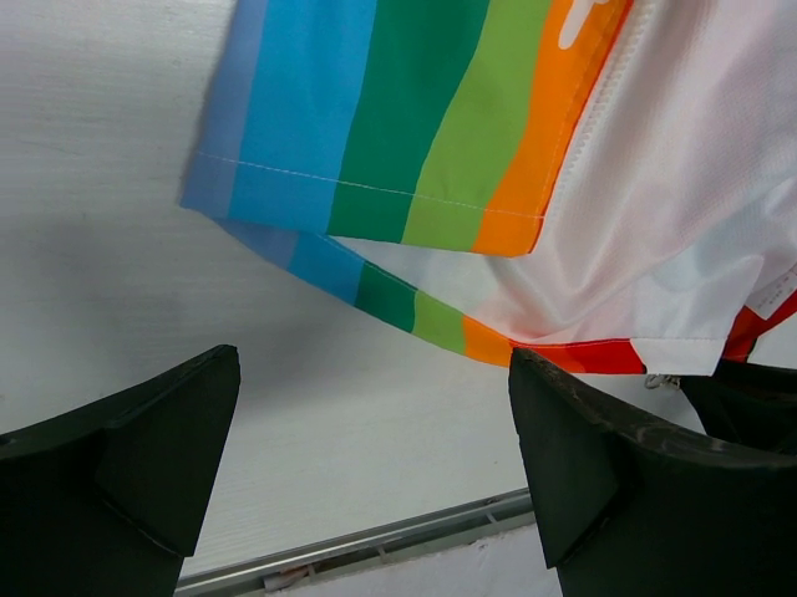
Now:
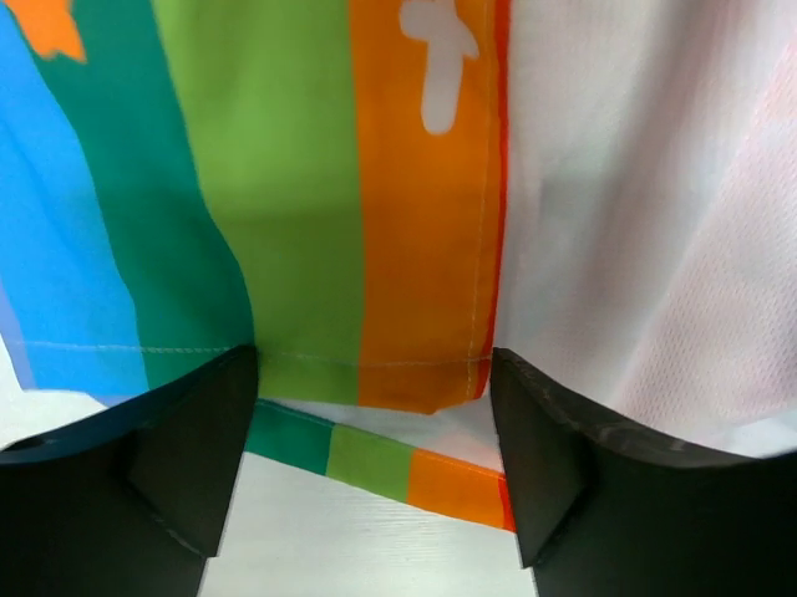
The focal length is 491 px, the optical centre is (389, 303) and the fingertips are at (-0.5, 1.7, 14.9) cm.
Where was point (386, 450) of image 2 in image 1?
[446, 315]
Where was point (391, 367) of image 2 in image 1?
[499, 214]
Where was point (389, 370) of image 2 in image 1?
[497, 216]
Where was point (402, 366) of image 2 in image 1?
[505, 214]
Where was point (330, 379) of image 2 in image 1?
[454, 225]
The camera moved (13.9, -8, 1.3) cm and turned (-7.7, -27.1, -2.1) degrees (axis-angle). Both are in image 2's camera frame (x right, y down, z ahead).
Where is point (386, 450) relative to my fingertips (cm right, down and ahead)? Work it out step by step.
In image 1: (446, 315)
Lens distortion: small
Corrected for the turn = (446, 315) rotated by (7.7, 27.1, 2.1) degrees = (719, 251)
Shift in x = 719 - 386 = 333 px
Pixels from centre = 719 - 389 = 330 px
Depth = (focal length * move right - pixels from centre * move ahead) / shift = (491 * 13.9 - 330 * 1.3) / 333 = (6824.9 - 429) / 333 = 6395.9 / 333 = 19.2 cm
Right of the camera = (x - centre x) * depth / focal length = (386 - 389) * 19.2 / 491 = -0.1 cm
Down from the camera = (y - centre y) * depth / focal length = (450 - 303) * 19.2 / 491 = 5.7 cm
From the fingertips = (right, down, depth) - fingertips = (-0.1, 5.7, 19.2) - (-0.5, 1.7, 14.9) = (0.4, 4.0, 4.3) cm
Between the fingers? no
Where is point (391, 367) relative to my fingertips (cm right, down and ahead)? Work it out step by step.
In image 1: (499, 214)
Lens distortion: small
Corrected for the turn = (499, 214) rotated by (7.7, 27.1, 2.1) degrees = (816, 118)
Shift in x = 816 - 391 = 425 px
Pixels from centre = 816 - 389 = 427 px
Depth = (focal length * move right - pixels from centre * move ahead) / shift = (491 * 13.9 - 427 * 1.3) / 425 = (6824.9 - 555.1) / 425 = 6269.8 / 425 = 14.8 cm
Right of the camera = (x - centre x) * depth / focal length = (391 - 389) * 14.8 / 491 = 0.1 cm
Down from the camera = (y - centre y) * depth / focal length = (367 - 303) * 14.8 / 491 = 1.9 cm
From the fingertips = (right, down, depth) - fingertips = (0.1, 1.9, 14.8) - (-0.5, 1.7, 14.9) = (0.6, 0.2, -0.1) cm
Between the fingers? yes
